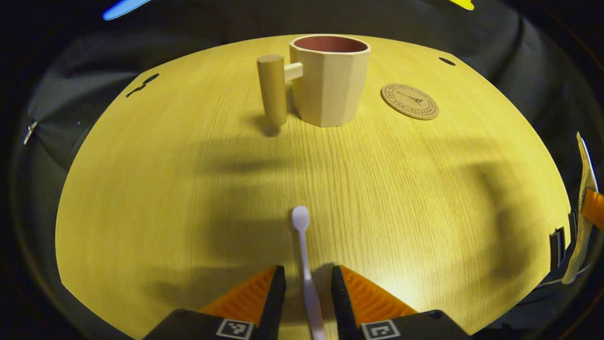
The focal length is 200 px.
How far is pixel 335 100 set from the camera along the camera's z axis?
0.177 m

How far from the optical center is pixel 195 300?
11.5 centimetres

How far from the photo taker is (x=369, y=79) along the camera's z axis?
278mm

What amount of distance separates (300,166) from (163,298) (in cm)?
19.9

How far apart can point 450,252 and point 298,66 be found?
0.228 metres

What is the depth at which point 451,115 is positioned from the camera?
0.770 feet

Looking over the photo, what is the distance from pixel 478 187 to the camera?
0.542 ft

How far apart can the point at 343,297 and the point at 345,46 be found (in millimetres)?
245

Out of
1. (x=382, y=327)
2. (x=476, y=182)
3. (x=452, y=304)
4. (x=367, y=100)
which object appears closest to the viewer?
(x=382, y=327)

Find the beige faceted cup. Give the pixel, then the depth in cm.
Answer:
(328, 79), 15.5 cm

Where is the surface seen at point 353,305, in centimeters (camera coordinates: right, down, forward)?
(2.6, 7.9, 7.9)

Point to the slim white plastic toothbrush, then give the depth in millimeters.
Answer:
(308, 282), 124 millimeters

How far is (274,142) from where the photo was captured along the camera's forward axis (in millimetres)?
203

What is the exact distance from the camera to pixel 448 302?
0.101 meters

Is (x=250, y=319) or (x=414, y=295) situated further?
(x=414, y=295)

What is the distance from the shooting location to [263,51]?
0.359m

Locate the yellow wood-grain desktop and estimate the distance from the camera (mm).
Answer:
(411, 195), 163 mm

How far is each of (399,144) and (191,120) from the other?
0.262 m

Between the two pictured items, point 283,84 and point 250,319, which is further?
point 283,84

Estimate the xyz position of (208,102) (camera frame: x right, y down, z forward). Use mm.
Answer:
(-137, -114, 256)
